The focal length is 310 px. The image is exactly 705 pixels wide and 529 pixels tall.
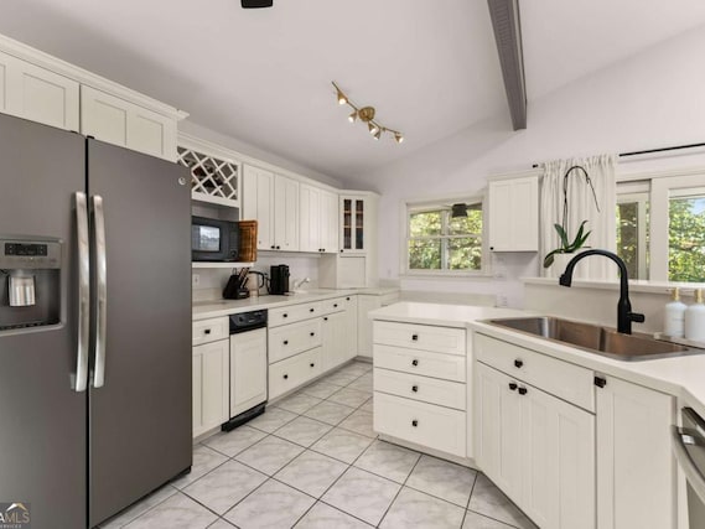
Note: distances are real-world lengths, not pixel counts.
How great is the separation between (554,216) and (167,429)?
3.90 m

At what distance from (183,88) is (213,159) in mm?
533

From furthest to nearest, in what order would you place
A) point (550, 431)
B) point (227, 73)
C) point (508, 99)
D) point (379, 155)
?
point (379, 155), point (508, 99), point (227, 73), point (550, 431)

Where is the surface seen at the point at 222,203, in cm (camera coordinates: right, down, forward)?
(-112, -52, 268)

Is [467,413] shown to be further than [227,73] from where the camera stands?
No

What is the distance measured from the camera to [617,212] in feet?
10.8

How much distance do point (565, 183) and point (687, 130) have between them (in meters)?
1.03

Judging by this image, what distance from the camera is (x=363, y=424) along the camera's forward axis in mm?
2488

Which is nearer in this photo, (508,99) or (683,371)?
(683,371)

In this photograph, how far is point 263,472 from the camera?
189 cm

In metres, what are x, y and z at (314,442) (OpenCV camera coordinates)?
(-0.27, 1.27, 2.22)

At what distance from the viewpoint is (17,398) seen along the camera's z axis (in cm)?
115

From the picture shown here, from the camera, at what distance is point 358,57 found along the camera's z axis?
2.42 meters

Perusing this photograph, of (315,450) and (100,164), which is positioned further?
(315,450)

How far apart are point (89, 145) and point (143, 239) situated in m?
0.46

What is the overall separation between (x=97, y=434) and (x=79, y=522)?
352mm

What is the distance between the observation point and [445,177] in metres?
4.18

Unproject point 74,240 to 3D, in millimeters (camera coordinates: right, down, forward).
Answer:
(-1169, -99, 1298)

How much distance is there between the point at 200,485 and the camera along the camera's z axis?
5.82ft

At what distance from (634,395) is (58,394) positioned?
7.00 ft

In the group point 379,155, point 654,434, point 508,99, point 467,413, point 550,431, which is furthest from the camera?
point 379,155

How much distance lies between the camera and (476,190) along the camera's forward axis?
3.96 metres

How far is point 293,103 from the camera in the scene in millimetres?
2830
